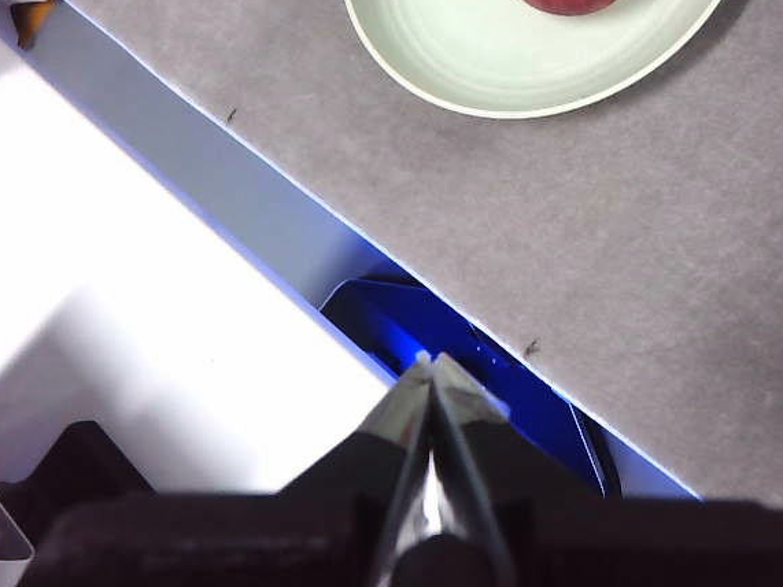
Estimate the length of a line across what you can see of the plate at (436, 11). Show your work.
Real size ~ 17.1 cm
Opposite edges: (353, 23), (702, 23)
Size in the image = 702 - 353 = 349 px
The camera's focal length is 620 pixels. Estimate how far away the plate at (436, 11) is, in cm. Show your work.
Distance from the camera = focal length * real size / size in the image = 620 * 17.1 / 349 = 30.4 cm
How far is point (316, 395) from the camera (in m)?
0.33
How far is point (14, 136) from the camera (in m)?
0.42
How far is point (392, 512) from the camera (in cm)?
8.2
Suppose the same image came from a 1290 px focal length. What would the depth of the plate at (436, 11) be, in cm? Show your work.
Distance from the camera = focal length * real size / size in the image = 1290 * 17.1 / 349 = 63.2 cm
